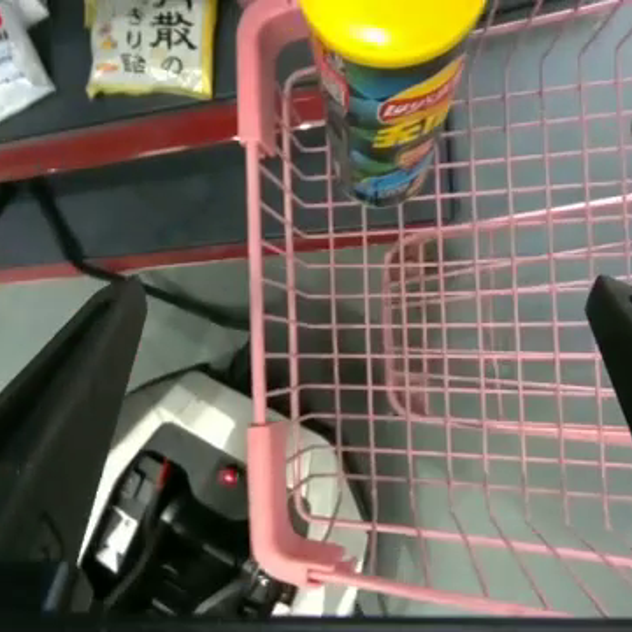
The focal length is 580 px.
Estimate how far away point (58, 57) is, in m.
0.593
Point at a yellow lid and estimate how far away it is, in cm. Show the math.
Position in the image: (388, 34)
Endpoints: (315, 34), (467, 34)
Span in the image = 467 - 315 = 152 px
True span ≈ 5.3 cm
Depth = focal length · true span / span in the image = 580 · 5.3 / 152 = 20.2 cm
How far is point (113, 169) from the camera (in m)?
1.045
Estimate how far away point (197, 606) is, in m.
0.883
